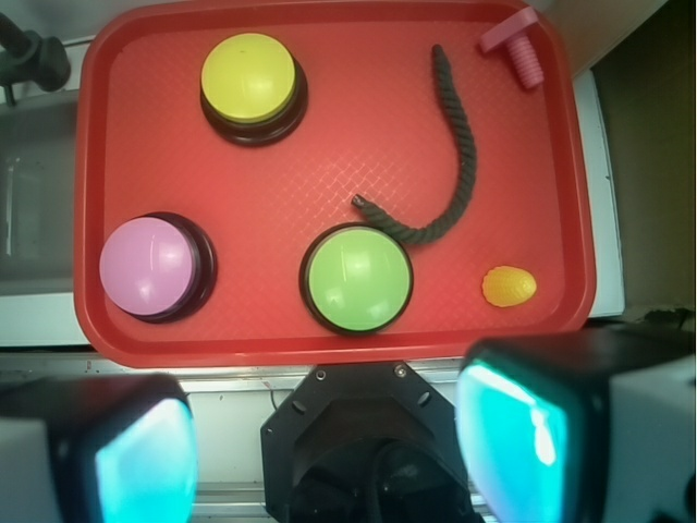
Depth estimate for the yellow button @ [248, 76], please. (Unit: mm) 255 millimetres
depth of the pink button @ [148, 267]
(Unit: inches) 9.6 inches
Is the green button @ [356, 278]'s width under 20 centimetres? yes
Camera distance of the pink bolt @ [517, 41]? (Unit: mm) 277 millimetres
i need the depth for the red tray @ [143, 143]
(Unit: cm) 28.8 centimetres
